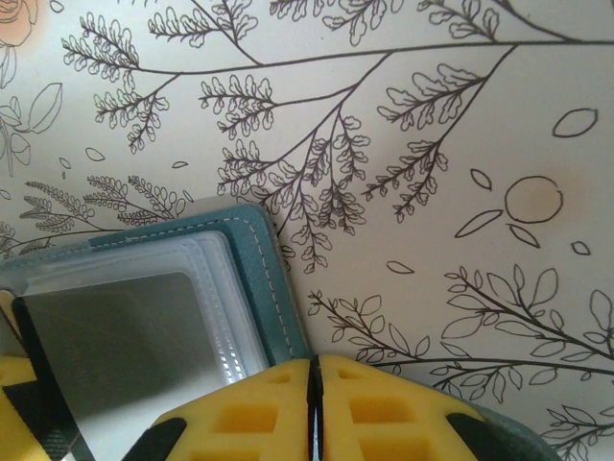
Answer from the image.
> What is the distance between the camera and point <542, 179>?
~6.5 cm
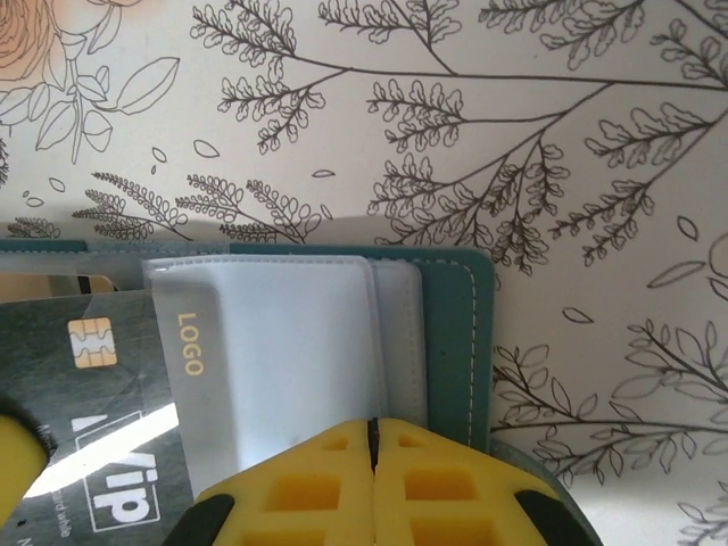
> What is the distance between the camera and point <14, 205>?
~12.3 cm
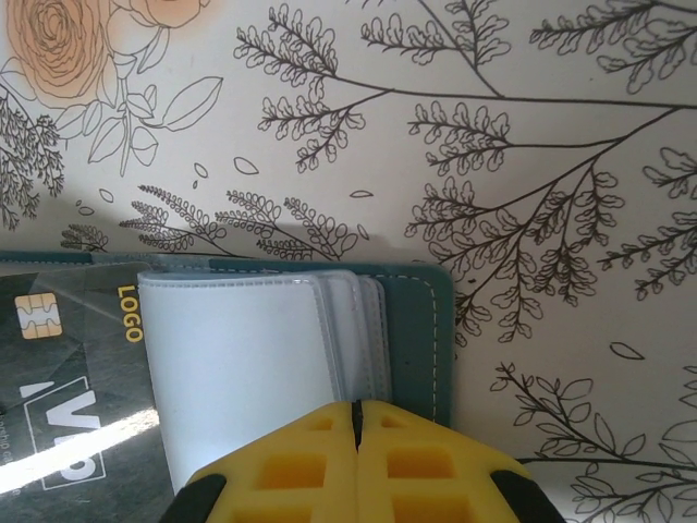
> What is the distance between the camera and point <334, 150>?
~9.0 cm
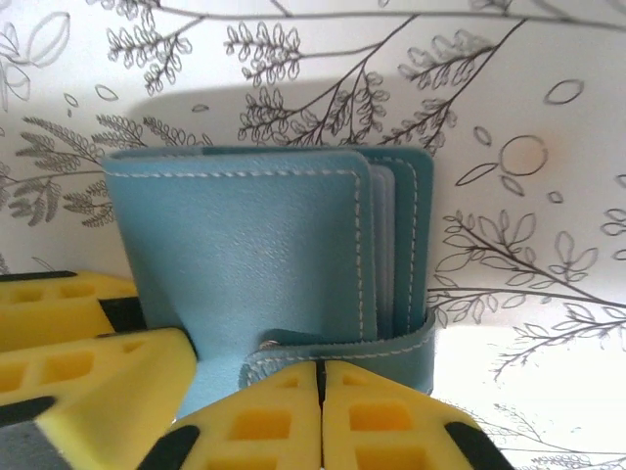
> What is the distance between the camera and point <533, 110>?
~7.7 cm
